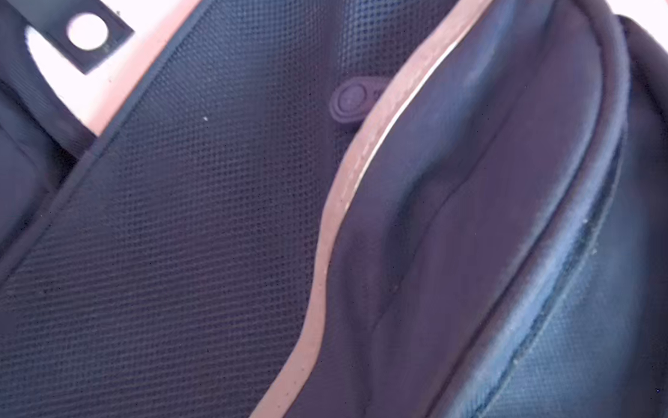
What is the true 3D distance from the point at column 515, row 257 to the point at column 467, row 333? Answer in m.

0.017 metres

Which is the far one, the point at column 467, row 333 or the point at column 362, row 355?

The point at column 362, row 355

So how far away from us is the point at column 560, row 53 in this picture? Answer in m.

0.073 metres

From this vantage point, how far off is the point at column 115, row 263? Answer in m.

0.136 metres

is the point at column 288, row 343 further away than 0.3 metres from cam
True or false?

False

If you measured straight from the point at column 115, row 263 to the point at column 288, row 343 with a ruler, what would you get? Answer in m.

0.057 metres

Please determine how far apart the point at column 560, row 53 and the point at column 362, row 355 are. Answer in m.

0.084 metres

